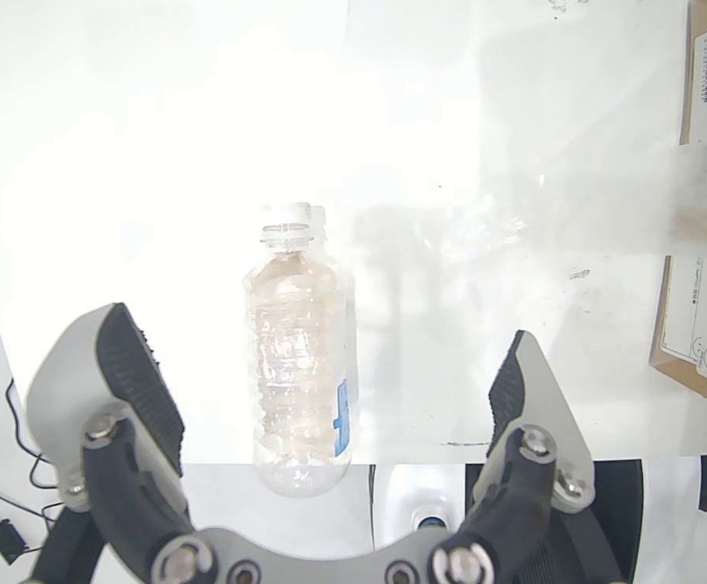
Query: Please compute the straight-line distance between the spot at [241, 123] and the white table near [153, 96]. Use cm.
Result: Approx. 6.0 cm
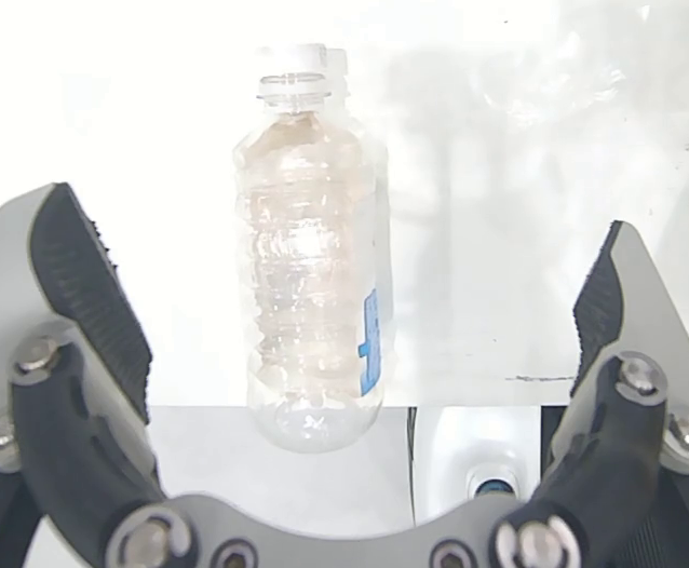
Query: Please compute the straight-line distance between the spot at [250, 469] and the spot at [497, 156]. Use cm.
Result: Approx. 103.3 cm
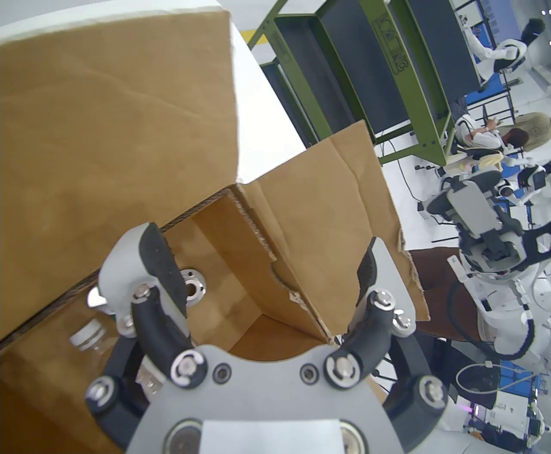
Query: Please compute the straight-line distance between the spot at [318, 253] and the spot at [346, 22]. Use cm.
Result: Approx. 118.4 cm
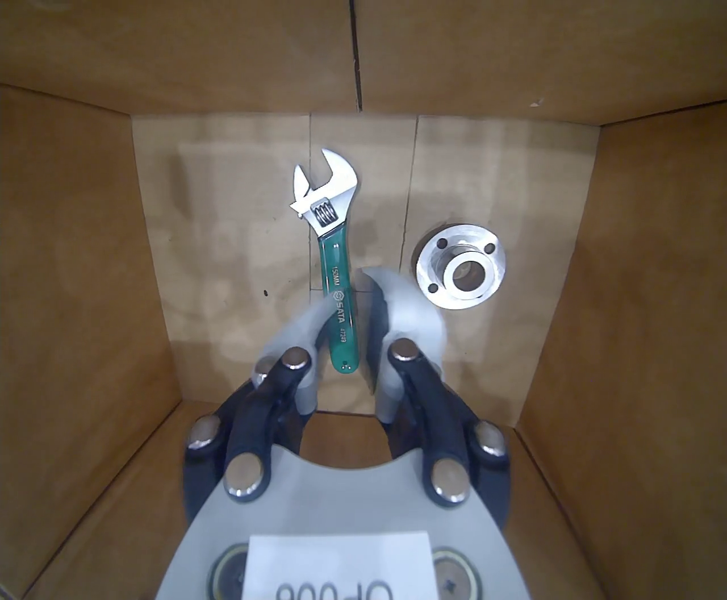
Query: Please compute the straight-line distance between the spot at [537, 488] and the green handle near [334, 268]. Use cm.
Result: Approx. 20.8 cm
